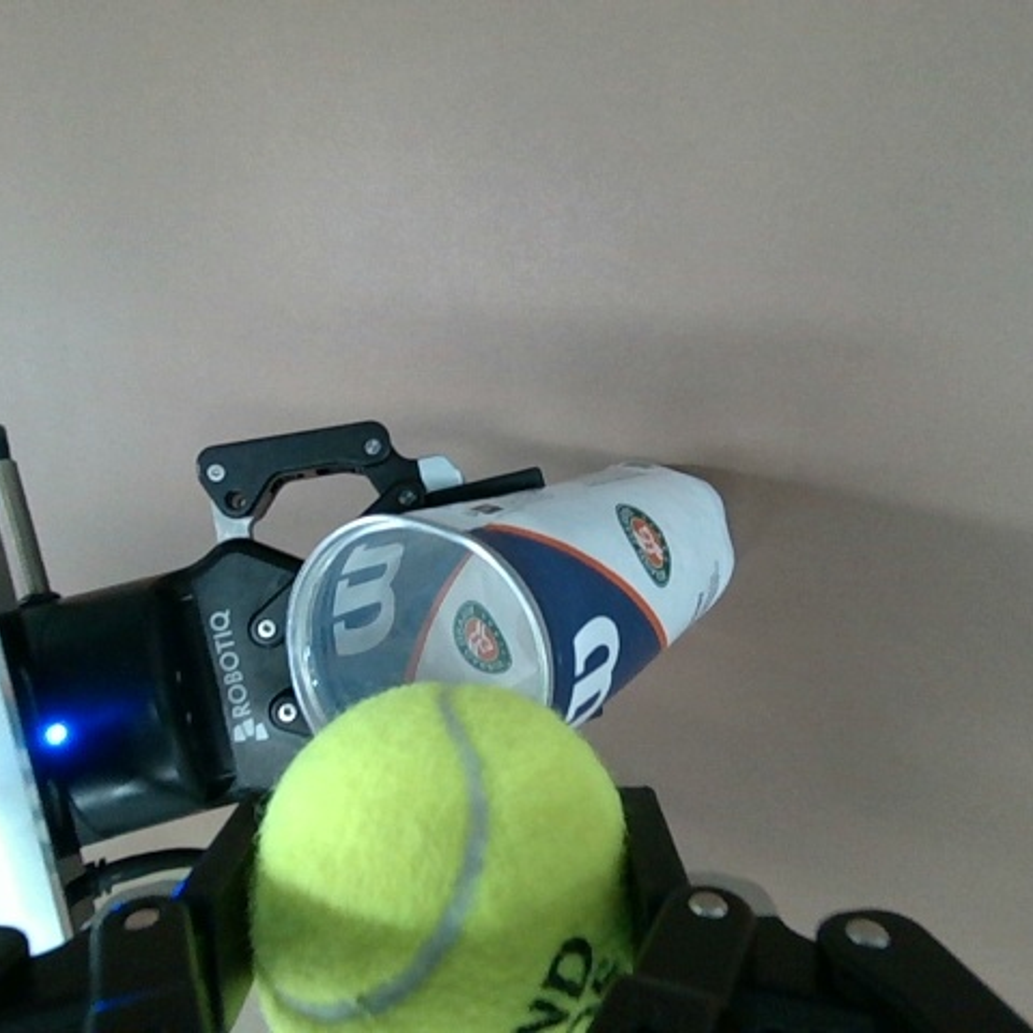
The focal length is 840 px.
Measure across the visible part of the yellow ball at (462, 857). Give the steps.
Real size ≈ 5.7 cm
Edge pixels: (255, 857), (629, 857)
Size in the image = 629 − 255 = 374 px
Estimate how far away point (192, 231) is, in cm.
51.2
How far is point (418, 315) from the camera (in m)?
0.436
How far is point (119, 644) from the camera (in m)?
0.230
